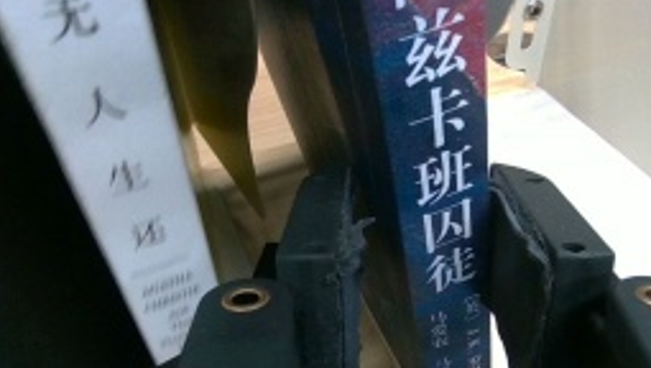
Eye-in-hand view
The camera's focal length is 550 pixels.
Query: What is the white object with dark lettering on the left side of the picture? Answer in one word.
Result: Book
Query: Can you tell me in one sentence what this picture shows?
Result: A black two-fingered gripper is reaching around a dark blue book with Chinese characters on its spine, with a white-spined book standing to the left.
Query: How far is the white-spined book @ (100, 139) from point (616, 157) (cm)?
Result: 23.1 cm
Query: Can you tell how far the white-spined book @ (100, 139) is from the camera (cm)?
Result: 6.8 cm
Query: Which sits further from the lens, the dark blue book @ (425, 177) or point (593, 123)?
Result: Point (593, 123)
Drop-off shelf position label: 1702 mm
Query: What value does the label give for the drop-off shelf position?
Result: The label gives the drop-off shelf position as 1702 mm.
